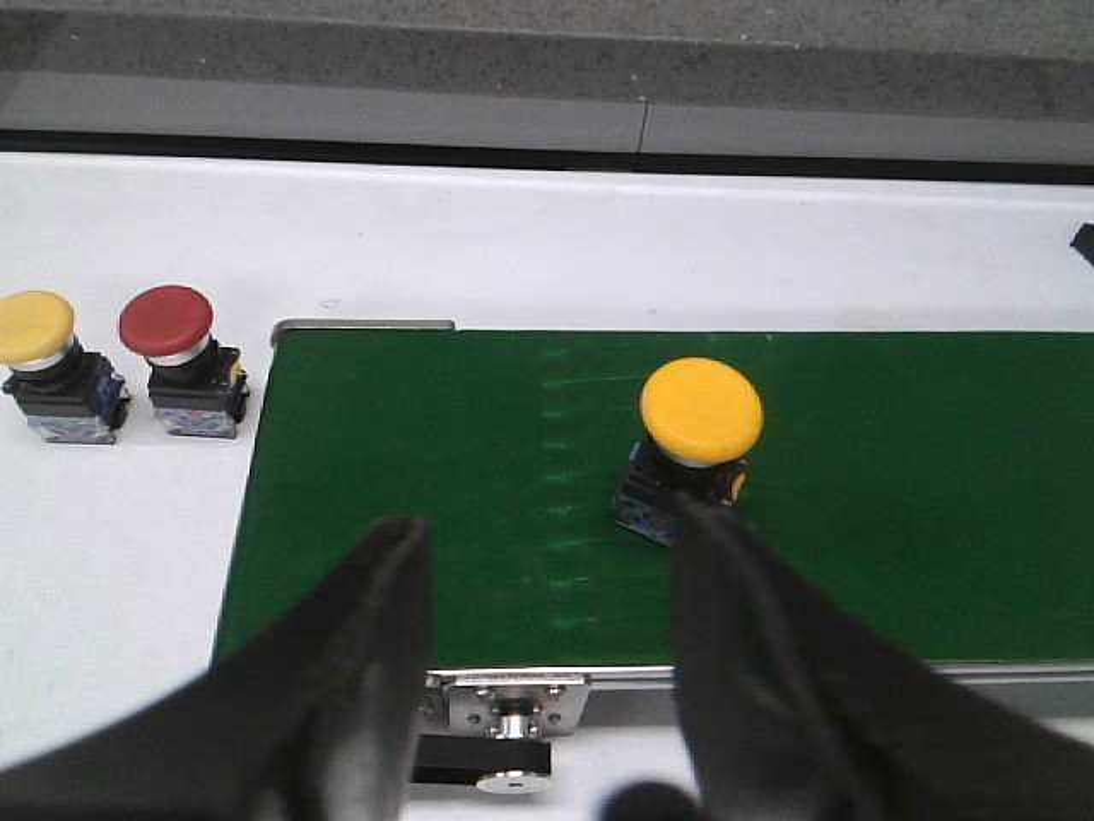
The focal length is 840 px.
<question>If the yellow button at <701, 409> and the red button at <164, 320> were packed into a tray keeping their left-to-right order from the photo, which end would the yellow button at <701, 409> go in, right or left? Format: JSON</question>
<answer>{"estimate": "right"}</answer>
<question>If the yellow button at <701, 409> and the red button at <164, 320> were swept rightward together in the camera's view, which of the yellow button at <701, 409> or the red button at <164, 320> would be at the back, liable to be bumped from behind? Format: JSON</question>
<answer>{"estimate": "the red button"}</answer>
